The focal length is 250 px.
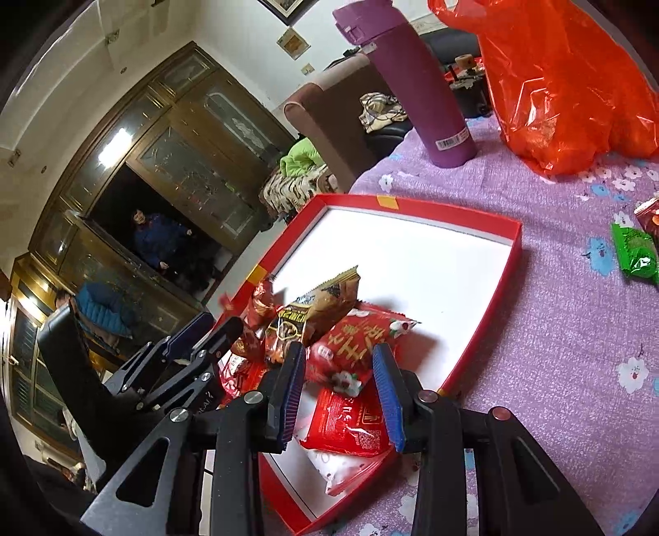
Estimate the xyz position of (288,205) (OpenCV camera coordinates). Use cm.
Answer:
(-43.4, -69.9, 218.2)

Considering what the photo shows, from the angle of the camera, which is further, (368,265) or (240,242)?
(240,242)

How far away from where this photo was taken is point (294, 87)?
2101 millimetres

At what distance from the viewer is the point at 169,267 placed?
2.537m

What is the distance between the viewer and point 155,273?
2442 mm

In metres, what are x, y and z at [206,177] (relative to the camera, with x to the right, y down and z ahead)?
(-1.528, -1.255, 2.517)

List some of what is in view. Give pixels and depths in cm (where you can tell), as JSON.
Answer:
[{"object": "green snack", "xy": [634, 254]}, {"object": "white pack", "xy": [336, 466], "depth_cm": 12.9}, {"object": "flat red pack", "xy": [350, 424], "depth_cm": 12.8}]

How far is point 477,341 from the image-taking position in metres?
0.136

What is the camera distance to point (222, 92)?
222.5 centimetres

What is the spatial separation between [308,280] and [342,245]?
5.5 cm

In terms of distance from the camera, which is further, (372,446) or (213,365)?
(213,365)

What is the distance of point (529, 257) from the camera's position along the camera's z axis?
0.147 metres

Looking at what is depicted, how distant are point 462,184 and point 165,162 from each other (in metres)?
3.122

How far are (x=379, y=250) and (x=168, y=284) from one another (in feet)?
10.195

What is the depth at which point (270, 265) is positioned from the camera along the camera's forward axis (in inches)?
12.67

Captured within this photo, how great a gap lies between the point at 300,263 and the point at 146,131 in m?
3.155

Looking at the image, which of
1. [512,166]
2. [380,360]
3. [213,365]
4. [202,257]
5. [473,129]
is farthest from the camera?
[202,257]

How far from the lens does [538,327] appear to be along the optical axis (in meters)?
0.121
